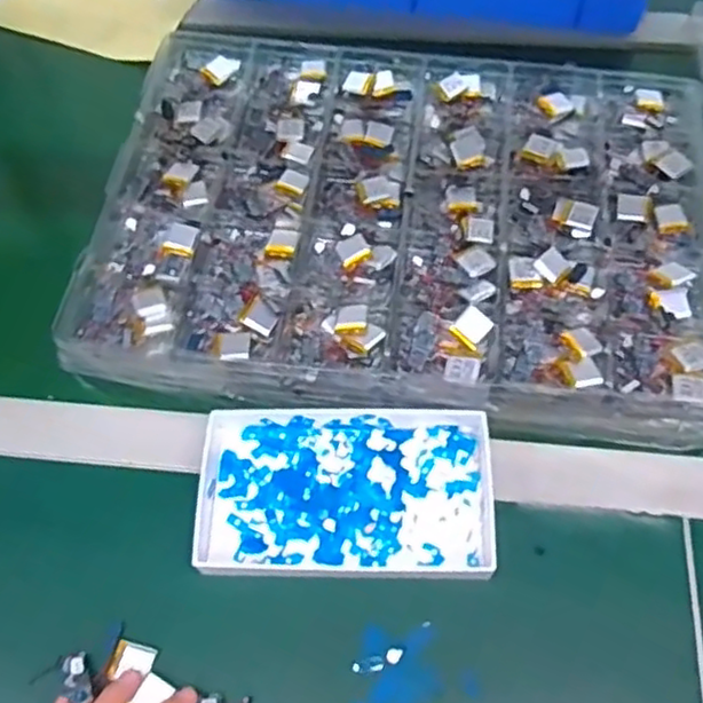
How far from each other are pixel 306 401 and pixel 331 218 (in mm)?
141

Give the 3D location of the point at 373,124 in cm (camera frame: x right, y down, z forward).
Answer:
(1.8, -18.0, 58.6)

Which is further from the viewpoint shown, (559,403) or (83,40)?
(83,40)

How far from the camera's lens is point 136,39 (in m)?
0.742

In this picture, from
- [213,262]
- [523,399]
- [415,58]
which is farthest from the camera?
[415,58]

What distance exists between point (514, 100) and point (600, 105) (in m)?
0.069

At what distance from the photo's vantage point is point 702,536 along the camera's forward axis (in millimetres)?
453

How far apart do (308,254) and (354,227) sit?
0.038m

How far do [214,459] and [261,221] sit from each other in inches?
7.00

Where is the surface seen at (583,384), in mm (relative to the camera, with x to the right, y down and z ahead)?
(142, 20, 454)

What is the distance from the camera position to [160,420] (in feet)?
2.282

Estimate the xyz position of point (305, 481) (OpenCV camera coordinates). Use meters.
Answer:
(-0.030, 0.083, 0.474)

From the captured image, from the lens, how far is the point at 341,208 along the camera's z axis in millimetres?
544

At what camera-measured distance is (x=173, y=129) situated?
22.83 inches

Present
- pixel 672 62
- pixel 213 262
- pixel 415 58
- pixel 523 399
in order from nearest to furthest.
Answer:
pixel 523 399, pixel 213 262, pixel 415 58, pixel 672 62

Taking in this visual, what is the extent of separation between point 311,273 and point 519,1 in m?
0.352

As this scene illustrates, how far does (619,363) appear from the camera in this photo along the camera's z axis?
18.35 inches

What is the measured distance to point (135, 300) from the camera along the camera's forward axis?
0.496 metres

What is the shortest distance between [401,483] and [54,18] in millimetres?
588

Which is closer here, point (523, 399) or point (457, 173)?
point (523, 399)

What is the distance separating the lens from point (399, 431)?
0.484m

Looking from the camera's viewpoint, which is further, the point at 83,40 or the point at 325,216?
the point at 83,40

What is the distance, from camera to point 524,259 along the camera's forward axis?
51.1 cm
